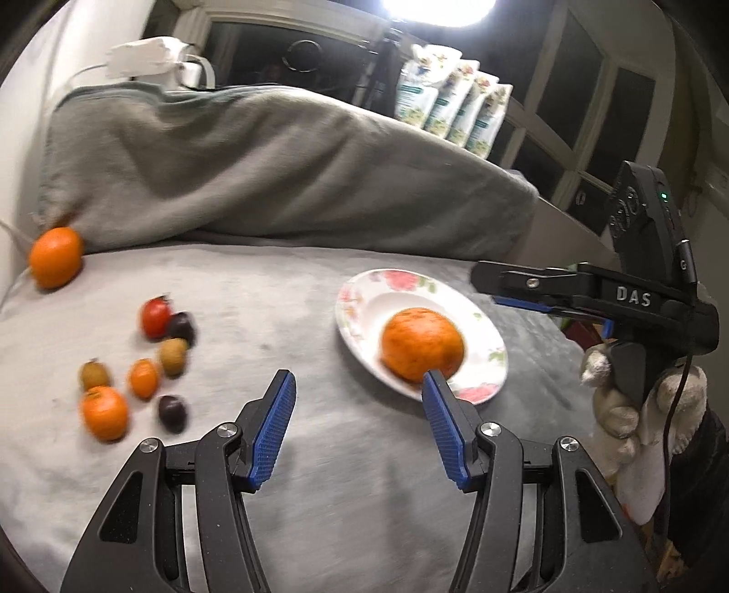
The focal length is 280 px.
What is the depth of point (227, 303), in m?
0.248
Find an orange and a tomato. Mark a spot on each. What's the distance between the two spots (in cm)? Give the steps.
Orange: at (421, 340), depth ≈ 19.7 cm
Tomato: at (155, 314), depth ≈ 18.2 cm
Offset across the image ≈ 20.9 cm
Depth offset = 19.7 - 18.2 = 1.5 cm
Straight-line distance = √(offset across the image² + depth offset²) = √(20.9² + 1.5²) = 21.0 cm
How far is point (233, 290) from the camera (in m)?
0.263
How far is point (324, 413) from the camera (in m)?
0.193
